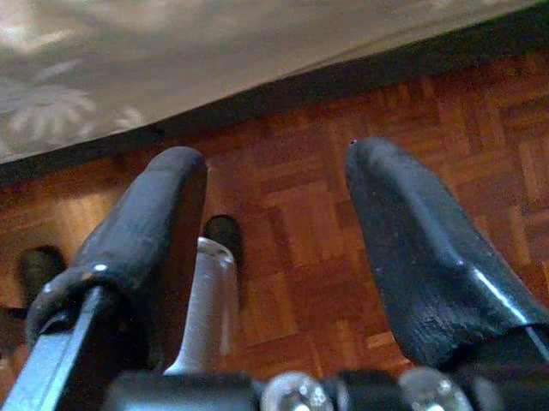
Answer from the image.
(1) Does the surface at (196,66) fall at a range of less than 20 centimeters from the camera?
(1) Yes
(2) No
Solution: (2) No
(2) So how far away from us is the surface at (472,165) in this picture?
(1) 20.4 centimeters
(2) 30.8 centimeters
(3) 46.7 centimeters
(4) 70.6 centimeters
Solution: (4) 70.6 centimeters
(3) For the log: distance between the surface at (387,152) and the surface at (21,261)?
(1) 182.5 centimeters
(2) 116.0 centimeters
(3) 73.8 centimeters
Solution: (3) 73.8 centimeters
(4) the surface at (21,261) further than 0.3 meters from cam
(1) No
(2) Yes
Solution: (2) Yes
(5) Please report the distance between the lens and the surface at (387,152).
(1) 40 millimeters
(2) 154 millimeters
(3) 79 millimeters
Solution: (3) 79 millimeters
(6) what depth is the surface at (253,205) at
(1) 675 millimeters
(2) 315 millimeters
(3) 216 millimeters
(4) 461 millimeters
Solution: (1) 675 millimeters
